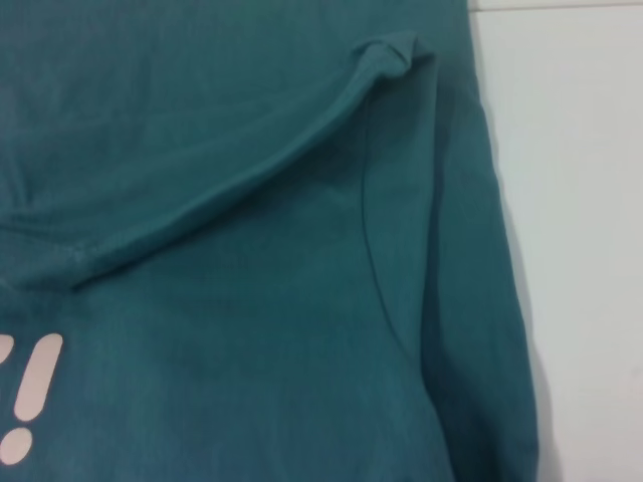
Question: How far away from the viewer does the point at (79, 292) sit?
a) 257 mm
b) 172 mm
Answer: a)

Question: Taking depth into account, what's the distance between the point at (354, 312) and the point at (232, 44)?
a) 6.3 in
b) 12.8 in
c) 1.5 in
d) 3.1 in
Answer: a)

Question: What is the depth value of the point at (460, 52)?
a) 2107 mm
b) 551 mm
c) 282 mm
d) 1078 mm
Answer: c)

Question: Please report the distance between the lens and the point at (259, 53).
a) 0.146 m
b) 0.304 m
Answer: b)

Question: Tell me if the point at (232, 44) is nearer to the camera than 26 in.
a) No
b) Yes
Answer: b)

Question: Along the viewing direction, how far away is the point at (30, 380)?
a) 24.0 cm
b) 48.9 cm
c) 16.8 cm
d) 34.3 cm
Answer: a)

